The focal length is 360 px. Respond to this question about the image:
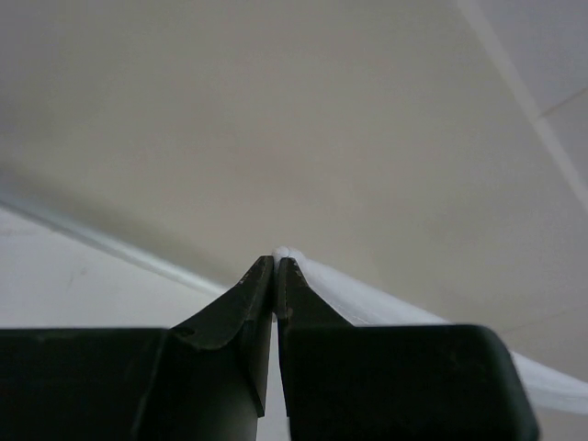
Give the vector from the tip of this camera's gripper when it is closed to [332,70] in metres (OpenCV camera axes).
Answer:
(0.050, -0.173, 0.211)

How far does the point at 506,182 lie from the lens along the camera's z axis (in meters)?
0.476

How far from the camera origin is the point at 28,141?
43.2cm

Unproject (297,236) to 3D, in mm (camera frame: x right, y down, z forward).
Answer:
(16, 17, 565)

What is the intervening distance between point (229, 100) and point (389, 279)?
43.7cm

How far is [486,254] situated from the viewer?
1.954 ft

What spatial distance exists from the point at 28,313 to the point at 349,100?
454mm

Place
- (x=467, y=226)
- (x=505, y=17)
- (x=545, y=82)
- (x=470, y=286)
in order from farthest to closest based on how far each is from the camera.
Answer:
(x=470, y=286)
(x=467, y=226)
(x=545, y=82)
(x=505, y=17)

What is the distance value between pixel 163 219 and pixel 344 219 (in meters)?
0.271

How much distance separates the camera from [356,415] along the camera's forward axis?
1.17 inches

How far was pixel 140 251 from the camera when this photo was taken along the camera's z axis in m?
0.580

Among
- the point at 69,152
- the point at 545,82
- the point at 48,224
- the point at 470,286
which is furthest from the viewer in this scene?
the point at 470,286

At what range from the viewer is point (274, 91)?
0.378 metres

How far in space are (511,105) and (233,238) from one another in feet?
1.335

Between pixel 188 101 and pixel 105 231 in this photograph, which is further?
pixel 105 231

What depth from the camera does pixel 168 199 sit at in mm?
506

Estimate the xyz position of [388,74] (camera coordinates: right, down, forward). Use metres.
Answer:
(0.103, -0.154, 0.365)

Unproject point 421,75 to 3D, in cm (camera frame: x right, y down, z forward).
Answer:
(13.8, -15.4, 36.6)

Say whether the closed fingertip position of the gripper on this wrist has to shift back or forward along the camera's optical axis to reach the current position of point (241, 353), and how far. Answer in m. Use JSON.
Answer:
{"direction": "back", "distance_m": 0.096}

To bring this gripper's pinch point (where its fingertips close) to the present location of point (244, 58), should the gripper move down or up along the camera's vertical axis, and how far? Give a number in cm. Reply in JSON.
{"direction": "up", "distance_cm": 18.2}

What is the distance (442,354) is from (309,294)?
0.068 m

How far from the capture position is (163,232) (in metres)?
0.562

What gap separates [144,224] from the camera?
549mm

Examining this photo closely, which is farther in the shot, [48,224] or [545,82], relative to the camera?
[48,224]

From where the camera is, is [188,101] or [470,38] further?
[188,101]

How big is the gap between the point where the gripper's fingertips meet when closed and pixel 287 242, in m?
0.427

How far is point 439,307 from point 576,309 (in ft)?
0.945
